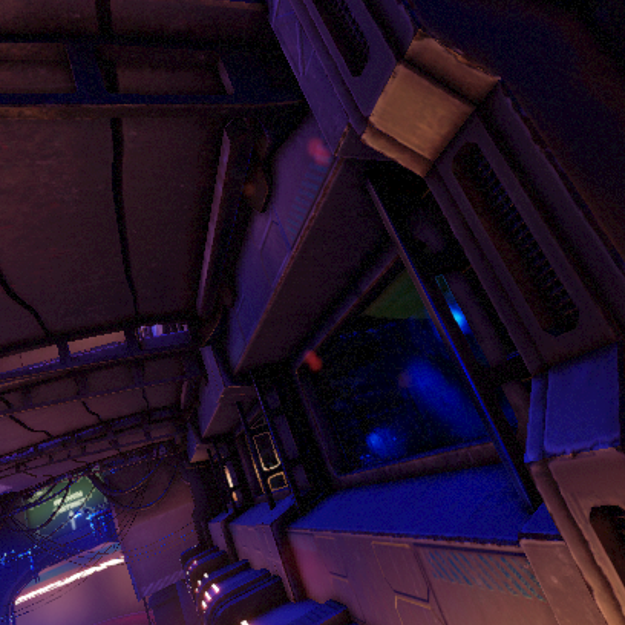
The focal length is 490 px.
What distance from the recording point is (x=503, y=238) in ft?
4.28

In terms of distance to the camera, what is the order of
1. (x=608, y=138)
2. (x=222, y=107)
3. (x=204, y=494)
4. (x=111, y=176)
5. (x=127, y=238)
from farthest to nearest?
(x=204, y=494) → (x=127, y=238) → (x=111, y=176) → (x=222, y=107) → (x=608, y=138)

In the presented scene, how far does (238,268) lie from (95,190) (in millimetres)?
1486

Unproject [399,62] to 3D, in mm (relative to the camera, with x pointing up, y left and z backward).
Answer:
(637, -219, -1191)

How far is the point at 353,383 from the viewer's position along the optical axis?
14.8 feet

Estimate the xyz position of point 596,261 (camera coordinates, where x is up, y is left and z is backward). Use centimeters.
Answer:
(11, -62, -106)

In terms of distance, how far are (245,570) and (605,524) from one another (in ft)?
27.0

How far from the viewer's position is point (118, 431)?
10825mm

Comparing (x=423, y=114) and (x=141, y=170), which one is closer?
(x=423, y=114)

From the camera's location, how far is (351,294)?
367 cm

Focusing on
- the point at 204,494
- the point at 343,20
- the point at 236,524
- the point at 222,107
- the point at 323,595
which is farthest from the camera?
the point at 204,494

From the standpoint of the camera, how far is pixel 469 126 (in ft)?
4.07

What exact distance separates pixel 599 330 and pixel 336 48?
3.49 ft

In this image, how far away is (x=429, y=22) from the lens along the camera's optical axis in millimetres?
1130

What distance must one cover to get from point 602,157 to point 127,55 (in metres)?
2.01

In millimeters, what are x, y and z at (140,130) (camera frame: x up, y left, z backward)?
(1035, 978, -2707)

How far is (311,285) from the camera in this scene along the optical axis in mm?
3537

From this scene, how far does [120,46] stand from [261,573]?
659 centimetres

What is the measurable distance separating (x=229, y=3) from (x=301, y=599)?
5.22 m

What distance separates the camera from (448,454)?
3.08 meters

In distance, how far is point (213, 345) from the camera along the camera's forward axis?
582cm

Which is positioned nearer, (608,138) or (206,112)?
(608,138)
